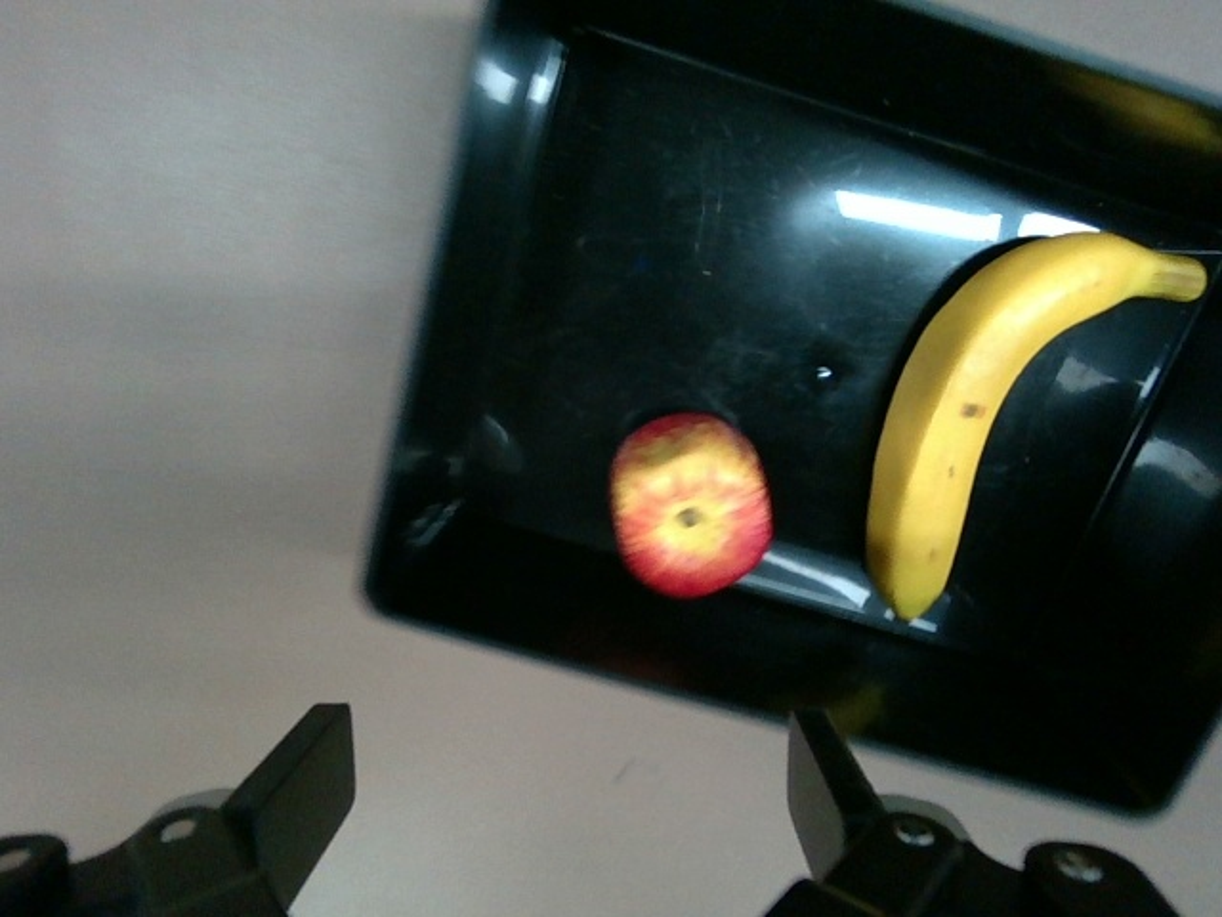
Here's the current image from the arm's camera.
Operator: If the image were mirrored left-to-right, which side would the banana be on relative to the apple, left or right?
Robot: left
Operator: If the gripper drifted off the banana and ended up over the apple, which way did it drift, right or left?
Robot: left
